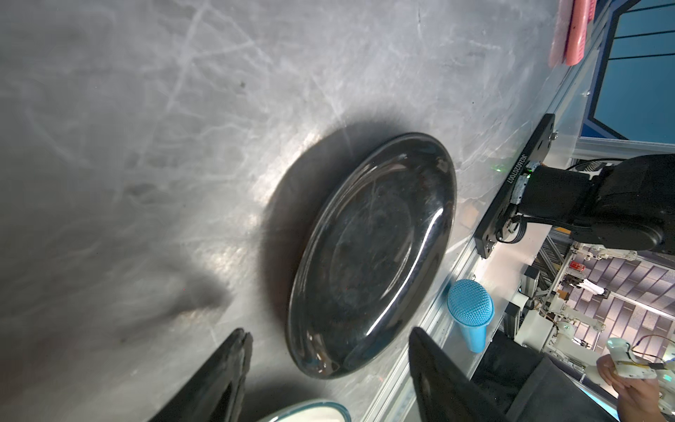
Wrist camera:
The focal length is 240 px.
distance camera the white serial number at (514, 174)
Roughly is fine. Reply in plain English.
Estimated at 304 millimetres.
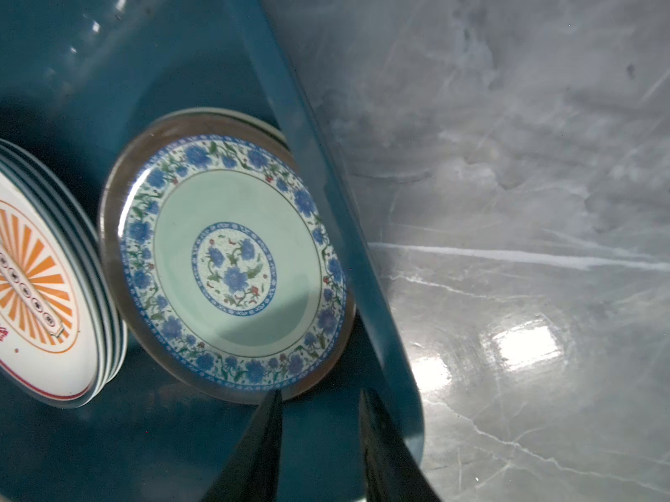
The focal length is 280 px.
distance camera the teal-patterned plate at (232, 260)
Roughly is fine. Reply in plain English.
Estimated at 158 millimetres.
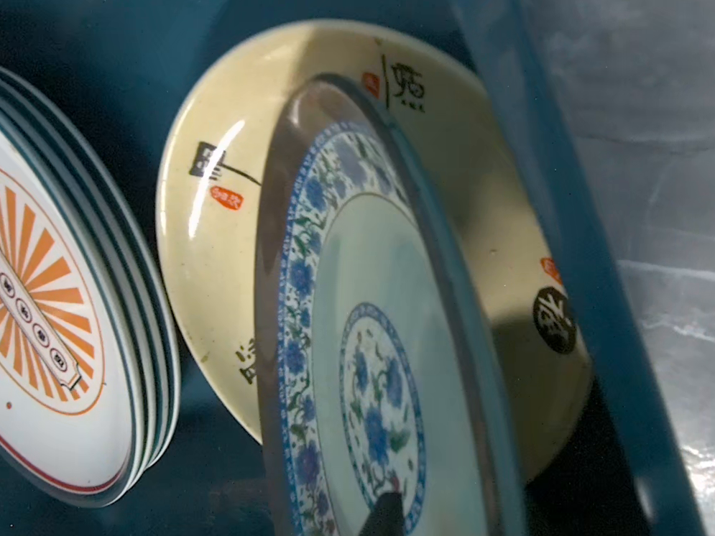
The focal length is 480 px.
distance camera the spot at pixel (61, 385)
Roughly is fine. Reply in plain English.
Estimated at 256 millimetres.
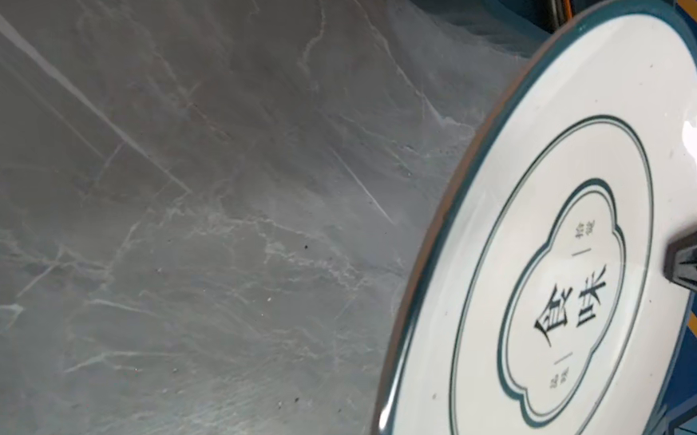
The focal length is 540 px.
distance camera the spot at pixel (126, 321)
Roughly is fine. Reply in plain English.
Estimated at 245 millimetres.
